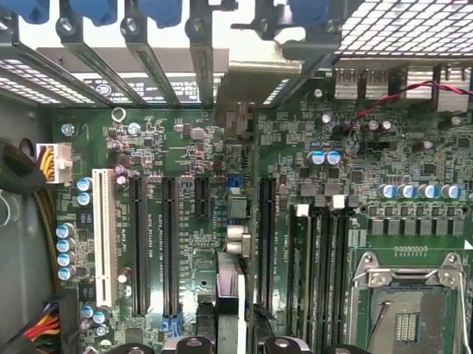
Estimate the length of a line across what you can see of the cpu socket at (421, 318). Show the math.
True size ~ 7.8 cm
Endpoints: (348, 317), (466, 319)
Size in the image = sqrt((466 - 348)**2 + (319 - 317)**2) = 118 px
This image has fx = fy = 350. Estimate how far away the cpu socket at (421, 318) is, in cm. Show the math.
Distance = focal length * true size / size in the image = 350 * 7.8 / 118 = 23.1 cm
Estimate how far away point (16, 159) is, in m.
0.177
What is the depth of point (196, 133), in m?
0.216
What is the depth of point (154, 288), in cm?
22.6
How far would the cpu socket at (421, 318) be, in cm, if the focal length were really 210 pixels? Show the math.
Distance = focal length * true size / size in the image = 210 * 7.8 / 118 = 13.9 cm
